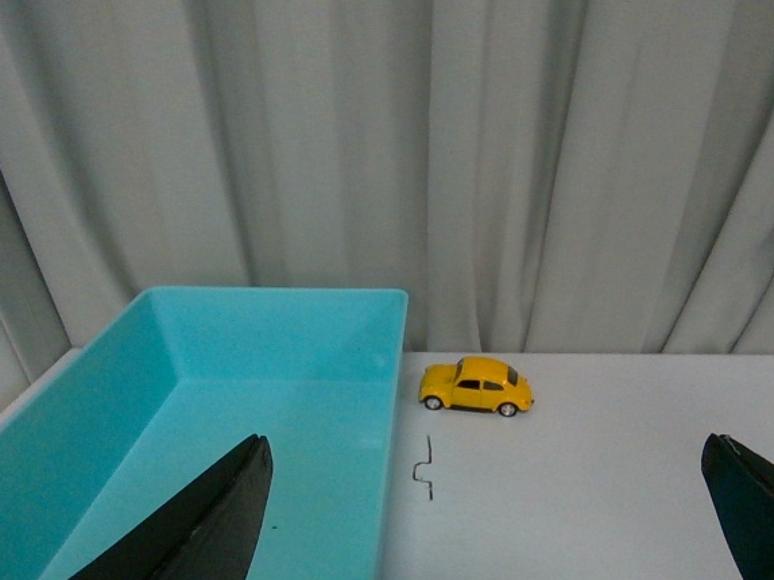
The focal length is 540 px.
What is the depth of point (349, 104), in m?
0.445
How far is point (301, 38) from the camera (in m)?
0.415
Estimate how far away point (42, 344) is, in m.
0.550
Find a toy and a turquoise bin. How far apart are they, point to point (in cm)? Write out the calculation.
Toy: at (487, 385), depth ≈ 48.7 cm
Turquoise bin: at (198, 368), depth ≈ 53.5 cm
Offset in the image plane ≈ 28.3 cm
Depth offset = 53.5 - 48.7 = 4.8 cm
Total distance = √(offset in the image plane² + depth offset²) = √(28.3² + 4.8²) = 28.7 cm
